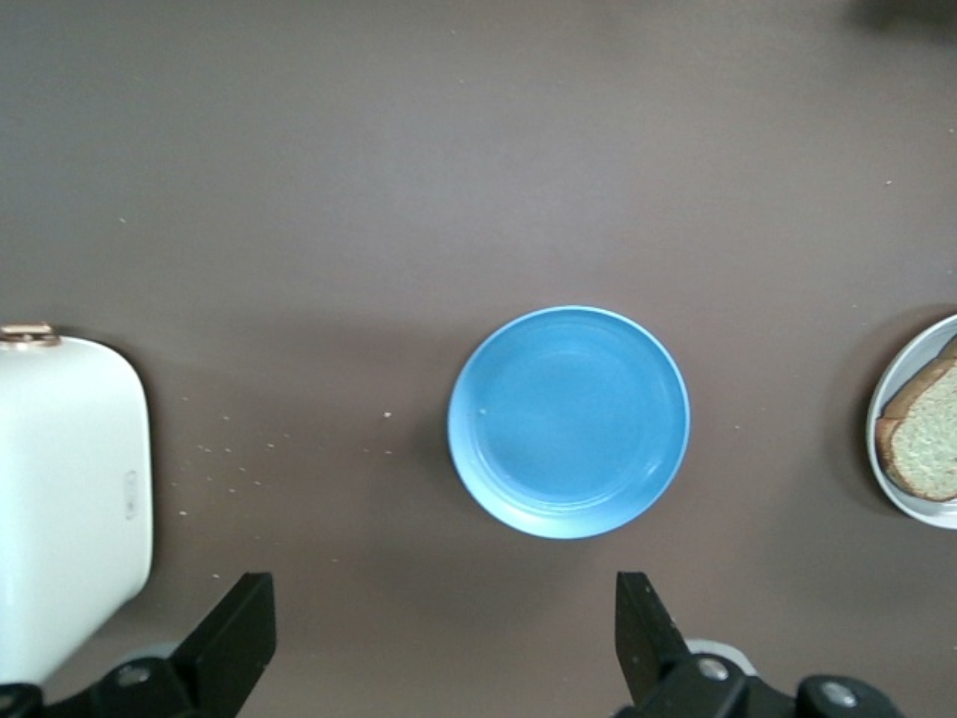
Relative to the end effector, the plate at pixel (x=570, y=412) falls on the right.
The plate at pixel (x=570, y=412) lies ahead of the gripper tips, along the gripper axis, by 0.33 metres.
